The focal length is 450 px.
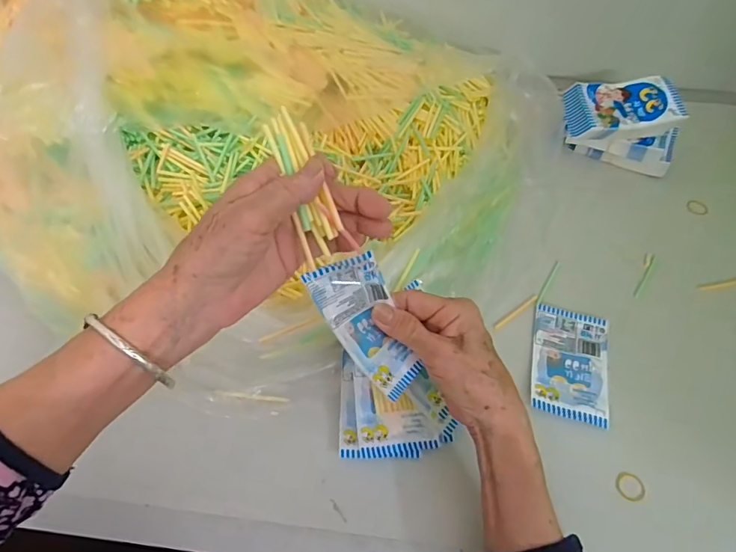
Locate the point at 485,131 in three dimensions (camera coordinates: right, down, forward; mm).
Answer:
(135, -166, 518)

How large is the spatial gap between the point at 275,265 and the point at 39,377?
0.467ft

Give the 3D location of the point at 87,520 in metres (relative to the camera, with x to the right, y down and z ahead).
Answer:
(-0.207, 0.181, 0.335)

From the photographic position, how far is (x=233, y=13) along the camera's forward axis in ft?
1.732

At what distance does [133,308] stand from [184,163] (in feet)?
0.838

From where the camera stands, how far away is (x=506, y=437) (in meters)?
0.299

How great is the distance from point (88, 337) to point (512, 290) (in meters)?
0.363

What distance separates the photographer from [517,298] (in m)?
0.450

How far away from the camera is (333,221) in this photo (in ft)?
0.939

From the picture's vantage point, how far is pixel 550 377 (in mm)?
406

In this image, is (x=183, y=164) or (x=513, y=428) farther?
(x=183, y=164)

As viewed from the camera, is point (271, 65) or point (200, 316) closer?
point (200, 316)

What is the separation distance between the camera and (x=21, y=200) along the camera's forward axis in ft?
1.349

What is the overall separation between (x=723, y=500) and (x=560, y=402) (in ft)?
0.437

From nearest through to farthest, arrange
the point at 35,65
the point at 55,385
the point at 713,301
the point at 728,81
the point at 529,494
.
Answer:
1. the point at 55,385
2. the point at 529,494
3. the point at 35,65
4. the point at 713,301
5. the point at 728,81

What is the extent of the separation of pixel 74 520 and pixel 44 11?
42.5 centimetres

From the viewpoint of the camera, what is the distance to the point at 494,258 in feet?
1.527

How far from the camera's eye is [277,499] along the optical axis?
357mm

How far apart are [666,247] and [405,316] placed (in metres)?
0.351

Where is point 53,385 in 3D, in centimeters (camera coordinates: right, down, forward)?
(-17.0, 5.9, 24.4)

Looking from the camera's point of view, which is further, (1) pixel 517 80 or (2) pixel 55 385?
(1) pixel 517 80

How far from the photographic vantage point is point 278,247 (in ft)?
0.971

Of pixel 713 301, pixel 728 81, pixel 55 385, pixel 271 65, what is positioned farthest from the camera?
pixel 728 81
